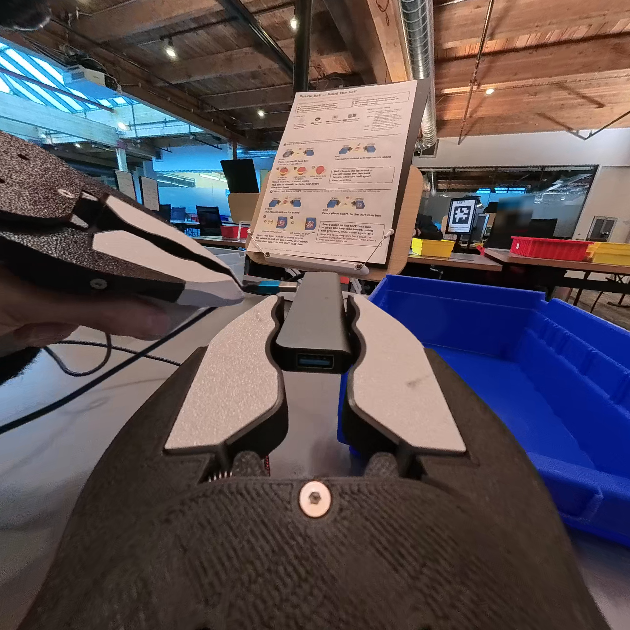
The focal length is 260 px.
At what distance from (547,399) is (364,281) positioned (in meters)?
1.787

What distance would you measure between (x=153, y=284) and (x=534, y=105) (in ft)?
24.222

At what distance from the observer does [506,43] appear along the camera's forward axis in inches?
146.27

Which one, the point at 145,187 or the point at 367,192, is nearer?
the point at 367,192

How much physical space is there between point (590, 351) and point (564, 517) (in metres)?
0.172

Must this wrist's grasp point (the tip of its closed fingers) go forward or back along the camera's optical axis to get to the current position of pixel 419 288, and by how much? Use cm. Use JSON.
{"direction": "forward", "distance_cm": 26.2}

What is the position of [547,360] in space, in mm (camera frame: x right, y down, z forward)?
(267, 52, 304)

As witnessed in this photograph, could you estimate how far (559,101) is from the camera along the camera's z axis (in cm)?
472.5

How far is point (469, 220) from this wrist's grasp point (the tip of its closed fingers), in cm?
267.8

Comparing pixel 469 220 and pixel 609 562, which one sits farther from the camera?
pixel 469 220

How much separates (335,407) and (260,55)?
19.278 feet

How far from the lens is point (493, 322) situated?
0.382 metres

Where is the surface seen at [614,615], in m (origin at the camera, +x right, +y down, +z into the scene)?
(0.145, 0.145, 0.127)

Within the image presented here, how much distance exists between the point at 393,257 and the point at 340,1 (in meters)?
3.366

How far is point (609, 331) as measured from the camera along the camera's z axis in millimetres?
232

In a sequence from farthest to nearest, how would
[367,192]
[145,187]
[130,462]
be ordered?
[145,187]
[367,192]
[130,462]

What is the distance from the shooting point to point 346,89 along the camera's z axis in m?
0.612

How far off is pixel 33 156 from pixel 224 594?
0.187m

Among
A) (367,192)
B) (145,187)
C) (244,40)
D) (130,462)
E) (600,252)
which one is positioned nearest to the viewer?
(130,462)

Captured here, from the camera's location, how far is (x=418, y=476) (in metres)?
0.061

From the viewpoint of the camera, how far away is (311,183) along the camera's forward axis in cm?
55.5

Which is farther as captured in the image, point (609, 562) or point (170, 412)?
point (609, 562)

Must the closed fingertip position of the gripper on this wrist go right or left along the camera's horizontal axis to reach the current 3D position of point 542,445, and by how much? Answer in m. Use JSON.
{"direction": "right", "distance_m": 0.195}

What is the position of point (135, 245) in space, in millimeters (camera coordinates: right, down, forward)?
(-91, -35, 134)

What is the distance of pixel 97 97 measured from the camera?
170.31 inches

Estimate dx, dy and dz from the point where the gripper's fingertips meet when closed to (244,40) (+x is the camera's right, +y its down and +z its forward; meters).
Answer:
(-1.076, -4.194, 3.897)

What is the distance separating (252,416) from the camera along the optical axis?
0.069 m
